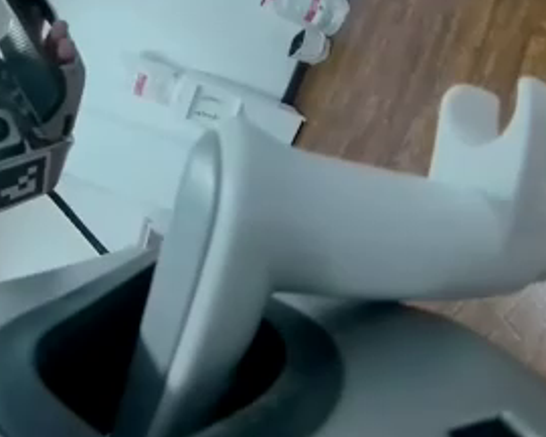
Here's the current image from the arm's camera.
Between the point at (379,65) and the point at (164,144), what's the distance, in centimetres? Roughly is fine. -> 147
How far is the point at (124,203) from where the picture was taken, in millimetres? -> 2295
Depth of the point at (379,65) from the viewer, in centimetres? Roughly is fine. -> 131
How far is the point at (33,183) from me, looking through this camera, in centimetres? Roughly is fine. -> 18
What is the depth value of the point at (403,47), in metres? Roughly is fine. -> 1.17
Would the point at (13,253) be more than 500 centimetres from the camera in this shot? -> no
